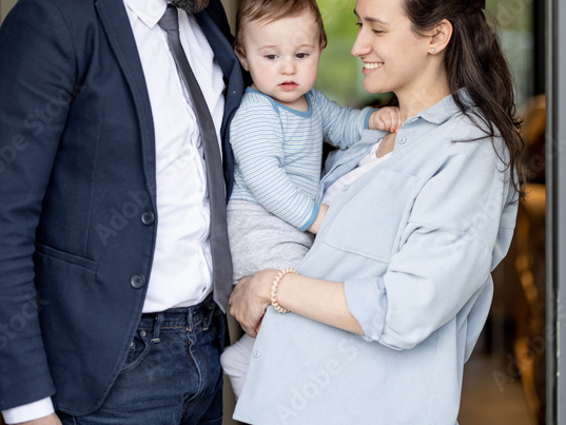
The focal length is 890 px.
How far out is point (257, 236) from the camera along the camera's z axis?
1.69 meters

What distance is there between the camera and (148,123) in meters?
1.54

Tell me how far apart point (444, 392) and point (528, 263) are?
3173 millimetres

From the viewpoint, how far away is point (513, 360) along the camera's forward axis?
16.9 ft

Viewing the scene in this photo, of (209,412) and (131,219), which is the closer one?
(131,219)

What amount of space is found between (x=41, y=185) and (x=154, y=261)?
256 millimetres

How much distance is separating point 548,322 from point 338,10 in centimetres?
370

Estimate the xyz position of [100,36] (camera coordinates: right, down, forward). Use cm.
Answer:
(-32, -31, 153)

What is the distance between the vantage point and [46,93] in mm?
1460

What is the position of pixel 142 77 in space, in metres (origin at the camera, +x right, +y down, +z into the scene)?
(-0.25, -0.24, 1.55)

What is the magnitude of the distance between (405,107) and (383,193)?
228 mm

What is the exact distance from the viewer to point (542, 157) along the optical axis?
14.1 ft

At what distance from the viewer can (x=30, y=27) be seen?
4.83 feet

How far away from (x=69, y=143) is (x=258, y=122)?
0.37 metres

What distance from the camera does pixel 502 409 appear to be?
473cm

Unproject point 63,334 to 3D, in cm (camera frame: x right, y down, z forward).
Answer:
(-39, 22, 158)

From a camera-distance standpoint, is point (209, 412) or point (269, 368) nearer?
point (269, 368)

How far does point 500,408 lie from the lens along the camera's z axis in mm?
4744

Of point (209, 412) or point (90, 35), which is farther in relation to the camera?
point (209, 412)

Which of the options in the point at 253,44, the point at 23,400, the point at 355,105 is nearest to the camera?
the point at 23,400

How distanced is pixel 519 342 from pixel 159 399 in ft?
12.0

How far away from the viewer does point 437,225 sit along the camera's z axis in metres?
1.48

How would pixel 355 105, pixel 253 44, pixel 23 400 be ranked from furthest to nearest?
pixel 355 105
pixel 253 44
pixel 23 400
